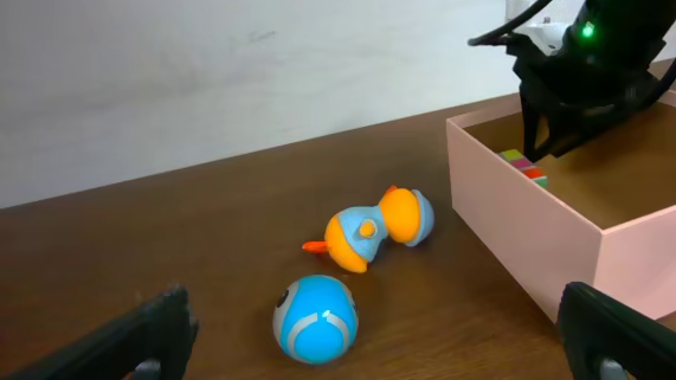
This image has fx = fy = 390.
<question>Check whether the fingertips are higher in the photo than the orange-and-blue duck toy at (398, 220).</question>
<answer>No.</answer>
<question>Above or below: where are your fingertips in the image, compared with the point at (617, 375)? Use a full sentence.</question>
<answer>The fingertips appear above the point at (617, 375) in the image.</answer>
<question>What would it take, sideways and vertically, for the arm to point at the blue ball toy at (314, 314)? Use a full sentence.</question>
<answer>The planar move that aligns the end effector with the blue ball toy at (314, 314) is 4.2 cm to the left and 12.2 cm down.</answer>
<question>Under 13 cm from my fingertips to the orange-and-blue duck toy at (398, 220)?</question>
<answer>no</answer>
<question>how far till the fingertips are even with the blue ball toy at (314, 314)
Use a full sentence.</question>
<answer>To be level with the blue ball toy at (314, 314), the gripper must still advance 11.1 cm.</answer>
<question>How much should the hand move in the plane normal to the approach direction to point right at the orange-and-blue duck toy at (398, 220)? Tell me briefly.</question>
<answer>Go 1.7 cm to the right and 12.2 cm down.</answer>
